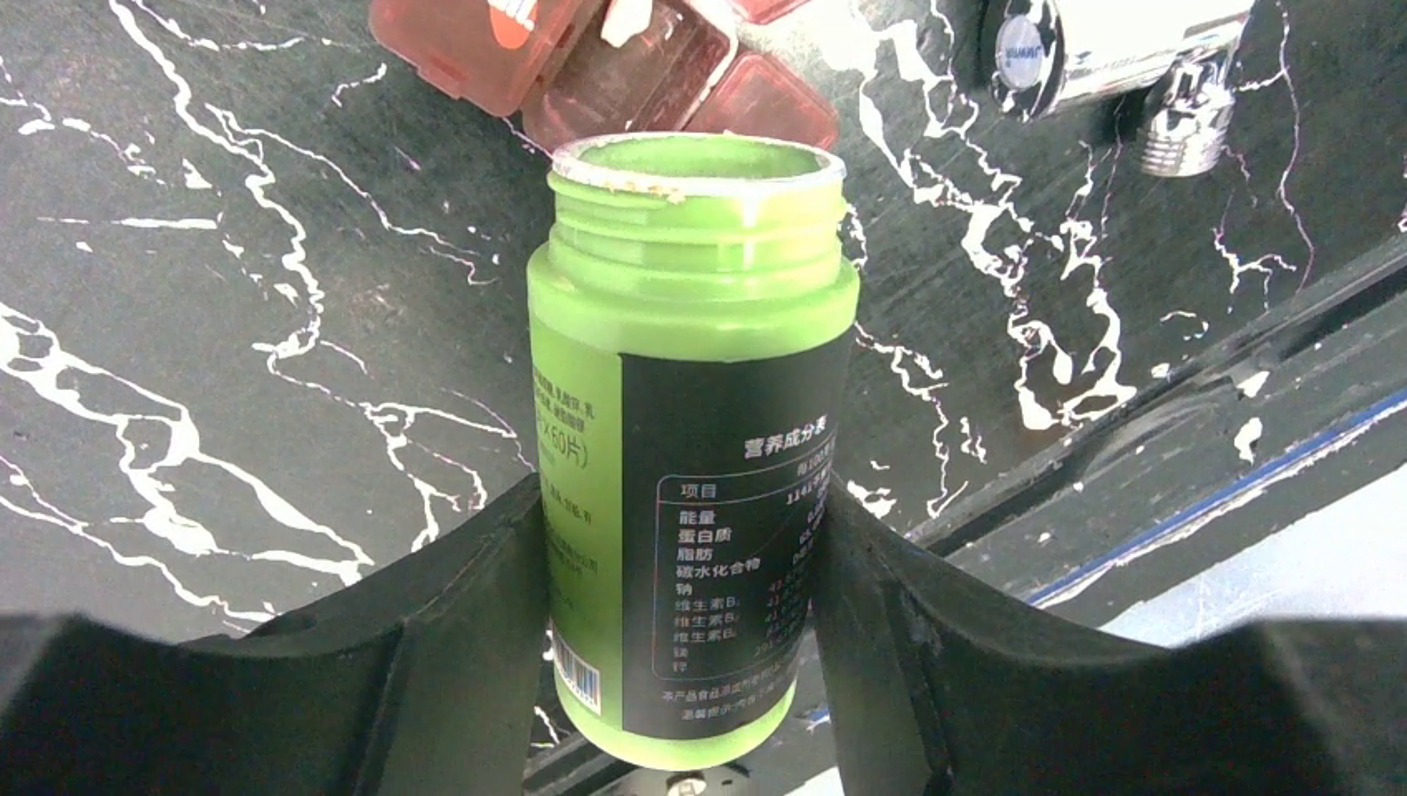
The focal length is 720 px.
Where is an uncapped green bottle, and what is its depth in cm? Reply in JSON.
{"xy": [689, 332], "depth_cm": 8.8}
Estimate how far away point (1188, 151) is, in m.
0.172
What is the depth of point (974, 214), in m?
0.196
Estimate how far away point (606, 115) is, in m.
0.147
